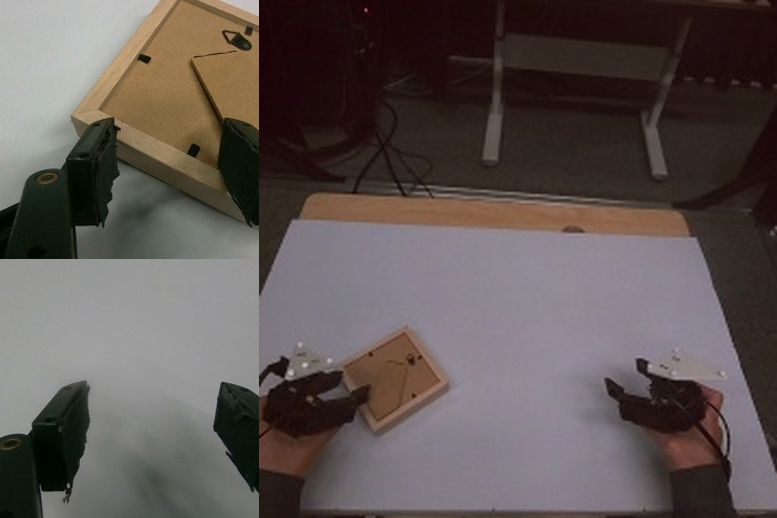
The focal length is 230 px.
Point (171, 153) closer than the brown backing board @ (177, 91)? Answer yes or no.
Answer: yes
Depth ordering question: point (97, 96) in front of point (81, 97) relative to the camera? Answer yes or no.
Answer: yes
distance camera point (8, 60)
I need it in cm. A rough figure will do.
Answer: About 16 centimeters.
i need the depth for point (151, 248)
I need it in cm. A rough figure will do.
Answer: Maybe 11 centimeters.
